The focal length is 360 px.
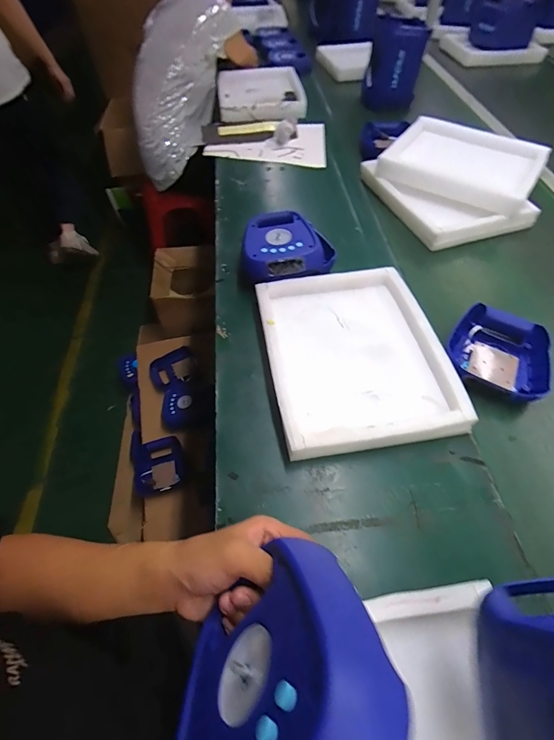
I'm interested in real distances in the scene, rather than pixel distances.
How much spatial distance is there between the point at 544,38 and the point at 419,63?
1.10 m

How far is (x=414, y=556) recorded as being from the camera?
1.528 ft

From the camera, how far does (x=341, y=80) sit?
5.035 ft

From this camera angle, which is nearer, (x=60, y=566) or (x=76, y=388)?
(x=60, y=566)

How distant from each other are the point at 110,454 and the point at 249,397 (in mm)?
968

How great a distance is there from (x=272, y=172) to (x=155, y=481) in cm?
98.7

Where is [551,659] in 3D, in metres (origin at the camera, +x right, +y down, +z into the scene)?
(0.180, 0.190, 0.236)

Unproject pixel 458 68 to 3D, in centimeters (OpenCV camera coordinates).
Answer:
(85.8, -142.3, 175.2)

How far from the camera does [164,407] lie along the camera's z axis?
4.105 ft

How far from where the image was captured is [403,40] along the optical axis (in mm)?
1201

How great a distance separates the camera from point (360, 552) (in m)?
0.47

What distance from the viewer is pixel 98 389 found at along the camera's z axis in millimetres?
1434

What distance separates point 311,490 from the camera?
51.7 cm

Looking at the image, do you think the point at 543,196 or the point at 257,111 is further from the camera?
the point at 257,111

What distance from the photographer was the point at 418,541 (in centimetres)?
47.7

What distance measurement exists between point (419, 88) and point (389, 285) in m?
1.01

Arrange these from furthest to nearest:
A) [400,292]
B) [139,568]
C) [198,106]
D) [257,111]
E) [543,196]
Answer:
1. [198,106]
2. [257,111]
3. [543,196]
4. [400,292]
5. [139,568]

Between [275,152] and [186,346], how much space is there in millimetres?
749

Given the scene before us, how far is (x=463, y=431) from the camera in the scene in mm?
565

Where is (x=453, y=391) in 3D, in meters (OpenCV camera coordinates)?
(0.273, 0.034, 0.564)

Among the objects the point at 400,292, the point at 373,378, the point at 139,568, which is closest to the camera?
the point at 139,568

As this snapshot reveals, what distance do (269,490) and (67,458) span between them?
1.12 m

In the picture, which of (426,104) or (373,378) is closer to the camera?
(373,378)
